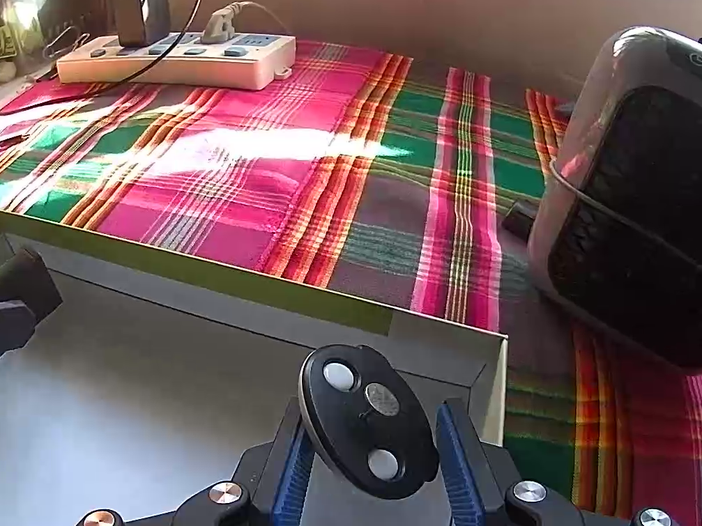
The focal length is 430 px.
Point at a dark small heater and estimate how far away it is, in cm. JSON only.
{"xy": [693, 196], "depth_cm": 11.4}
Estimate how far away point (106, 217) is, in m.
0.196
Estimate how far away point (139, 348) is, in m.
0.151
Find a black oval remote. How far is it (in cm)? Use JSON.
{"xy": [364, 419], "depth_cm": 10.9}
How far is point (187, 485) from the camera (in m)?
0.123
